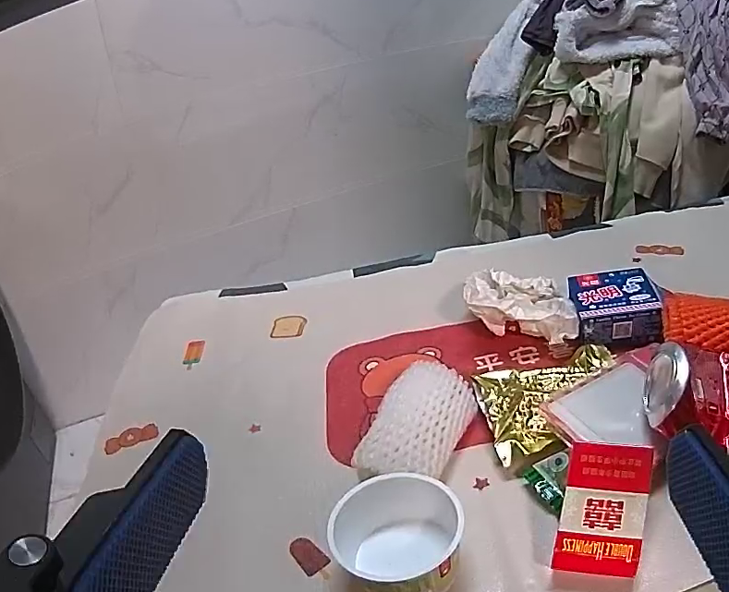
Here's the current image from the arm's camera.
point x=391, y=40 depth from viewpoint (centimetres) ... 121.9
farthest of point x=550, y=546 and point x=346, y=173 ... point x=346, y=173
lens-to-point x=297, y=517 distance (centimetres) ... 42.1
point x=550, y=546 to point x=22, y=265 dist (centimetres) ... 127.8
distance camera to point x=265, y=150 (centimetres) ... 125.6
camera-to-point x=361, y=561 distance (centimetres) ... 36.6
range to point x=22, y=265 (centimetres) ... 118.1
